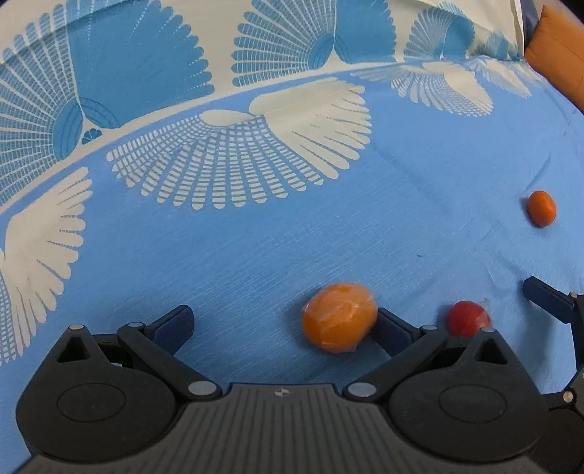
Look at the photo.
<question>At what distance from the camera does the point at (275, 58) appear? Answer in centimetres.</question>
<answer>Approx. 25.9 centimetres</answer>
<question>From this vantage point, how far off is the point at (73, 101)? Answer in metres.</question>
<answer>Approx. 0.169 metres</answer>
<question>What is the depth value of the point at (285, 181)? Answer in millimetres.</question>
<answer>Approx. 201 millimetres</answer>
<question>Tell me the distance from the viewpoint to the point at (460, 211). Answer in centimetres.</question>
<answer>Approx. 18.6 centimetres</answer>
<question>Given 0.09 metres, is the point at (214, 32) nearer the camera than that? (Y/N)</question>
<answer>N</answer>
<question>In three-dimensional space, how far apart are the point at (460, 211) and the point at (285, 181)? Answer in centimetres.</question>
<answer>Approx. 14.5 centimetres</answer>
